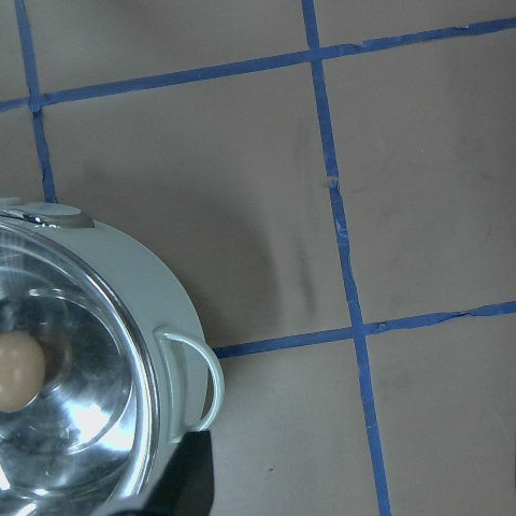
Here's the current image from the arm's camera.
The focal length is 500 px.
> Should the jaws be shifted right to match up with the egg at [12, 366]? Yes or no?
no
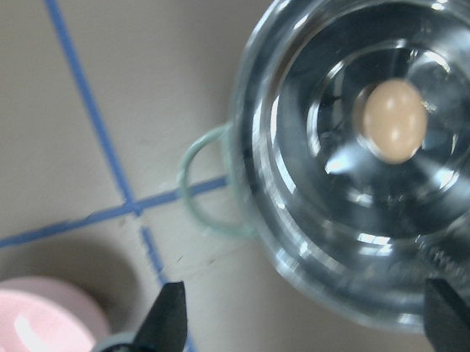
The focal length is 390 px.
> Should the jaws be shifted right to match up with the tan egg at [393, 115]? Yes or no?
yes
